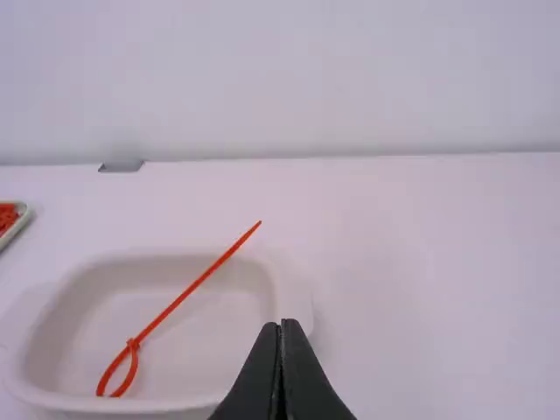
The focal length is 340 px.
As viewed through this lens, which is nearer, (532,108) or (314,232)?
(314,232)

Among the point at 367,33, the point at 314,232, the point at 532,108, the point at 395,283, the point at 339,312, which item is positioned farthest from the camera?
the point at 532,108

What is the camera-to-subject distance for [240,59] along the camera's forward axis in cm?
48.9

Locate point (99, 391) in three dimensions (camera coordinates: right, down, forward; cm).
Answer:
(-13.3, 13.0, 24.8)

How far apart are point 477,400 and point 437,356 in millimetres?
38

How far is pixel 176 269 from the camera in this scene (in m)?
0.32

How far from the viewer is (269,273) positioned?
0.30 meters

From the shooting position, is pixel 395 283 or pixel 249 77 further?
pixel 249 77

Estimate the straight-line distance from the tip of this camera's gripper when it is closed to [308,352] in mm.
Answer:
23

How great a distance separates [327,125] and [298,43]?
129mm

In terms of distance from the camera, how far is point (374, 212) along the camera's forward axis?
0.43 m

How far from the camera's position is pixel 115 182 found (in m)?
0.50

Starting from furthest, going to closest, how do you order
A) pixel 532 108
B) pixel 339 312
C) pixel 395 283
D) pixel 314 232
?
pixel 532 108
pixel 314 232
pixel 395 283
pixel 339 312

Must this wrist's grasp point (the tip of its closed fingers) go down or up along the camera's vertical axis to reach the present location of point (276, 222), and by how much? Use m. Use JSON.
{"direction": "up", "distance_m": 0.024}

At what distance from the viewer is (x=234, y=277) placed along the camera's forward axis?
323 millimetres

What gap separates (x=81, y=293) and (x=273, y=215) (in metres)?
0.22

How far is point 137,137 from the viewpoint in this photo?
55.1 centimetres

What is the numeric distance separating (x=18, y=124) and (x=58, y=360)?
0.44 m

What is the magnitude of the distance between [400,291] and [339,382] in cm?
11.2

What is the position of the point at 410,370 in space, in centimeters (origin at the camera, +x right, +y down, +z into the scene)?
(10.0, 12.0, 26.2)

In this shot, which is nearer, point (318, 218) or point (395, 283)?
point (395, 283)

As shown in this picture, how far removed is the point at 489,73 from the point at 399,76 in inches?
5.33

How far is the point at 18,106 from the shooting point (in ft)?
1.70

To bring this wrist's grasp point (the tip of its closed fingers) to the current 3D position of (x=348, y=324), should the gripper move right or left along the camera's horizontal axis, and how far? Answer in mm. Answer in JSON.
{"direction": "right", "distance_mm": 58}

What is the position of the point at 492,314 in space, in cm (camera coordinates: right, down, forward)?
(18.7, 8.9, 30.2)

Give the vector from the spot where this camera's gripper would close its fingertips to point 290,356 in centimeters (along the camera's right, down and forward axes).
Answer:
(0.1, -0.5, -2.4)

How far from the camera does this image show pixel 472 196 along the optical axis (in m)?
0.46
